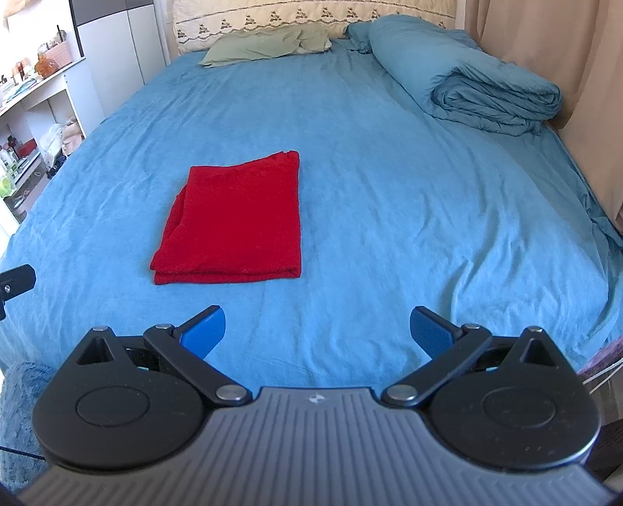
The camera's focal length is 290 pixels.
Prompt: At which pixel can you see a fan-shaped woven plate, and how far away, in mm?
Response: no fan-shaped woven plate in this image

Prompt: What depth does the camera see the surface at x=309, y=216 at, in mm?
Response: 472

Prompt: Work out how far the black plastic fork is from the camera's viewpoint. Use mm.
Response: black plastic fork not found

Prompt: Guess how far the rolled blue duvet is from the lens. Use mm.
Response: 595

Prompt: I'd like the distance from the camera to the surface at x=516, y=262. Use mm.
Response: 381

